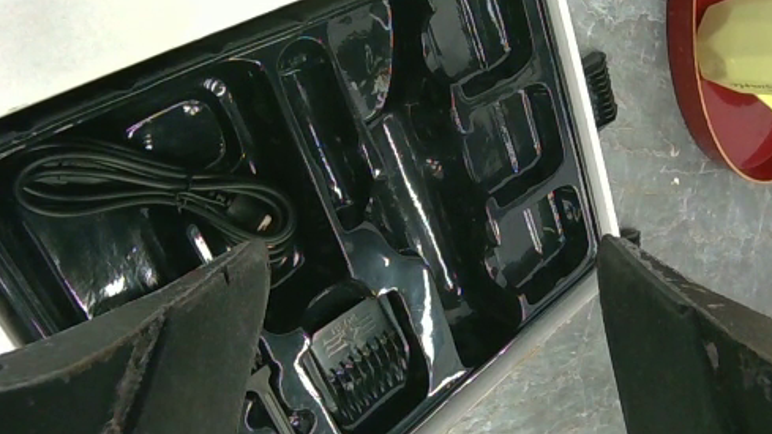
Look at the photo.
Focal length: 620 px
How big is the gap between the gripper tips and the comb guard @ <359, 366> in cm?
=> The distance from the fingertips to the comb guard @ <359, 366> is 14.9 cm.
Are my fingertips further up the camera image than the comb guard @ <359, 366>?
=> Yes.
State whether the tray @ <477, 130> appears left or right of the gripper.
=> To reach the tray @ <477, 130>, the hand has to go right.
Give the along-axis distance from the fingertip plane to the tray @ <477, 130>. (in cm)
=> The remaining forward travel before the fingers are even with the tray @ <477, 130> is 13.3 cm.
